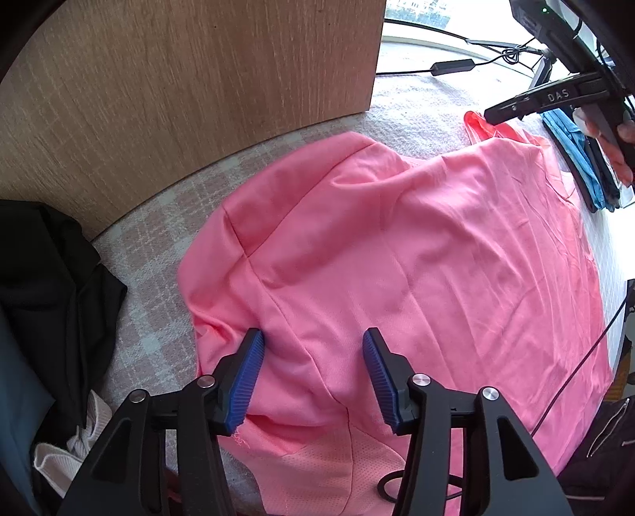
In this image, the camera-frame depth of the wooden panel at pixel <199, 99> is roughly 11.8 cm.
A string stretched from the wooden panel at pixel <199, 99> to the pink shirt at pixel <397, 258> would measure 16.5 cm.
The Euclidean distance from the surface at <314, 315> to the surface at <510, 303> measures 15.2 cm.
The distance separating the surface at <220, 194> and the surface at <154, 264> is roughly 7.4 cm.
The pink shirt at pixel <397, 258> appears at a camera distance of 14.4 cm.
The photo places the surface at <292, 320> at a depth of 13.0 cm.
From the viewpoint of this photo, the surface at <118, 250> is 15.7 cm away.
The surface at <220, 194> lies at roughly 17.3 cm from the camera.
